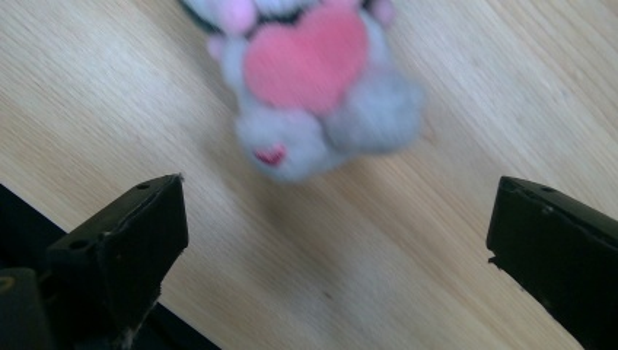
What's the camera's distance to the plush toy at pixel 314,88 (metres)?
0.079 m

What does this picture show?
It shows a grey stuffed toy with a pink heart on a pale wooden surface, seen between the black jaws of a gripper.

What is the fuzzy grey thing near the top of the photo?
It is a plush toy.

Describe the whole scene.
A fuzzy grey plush toy with a pink heart lies on a light wood-grain surface, partly cut off by the top of the picture. Two black gripper jaws reach in from the left and right sides. A dark area fills the lower-left corner, and the image is a bit blurry.

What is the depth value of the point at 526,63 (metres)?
0.123 m

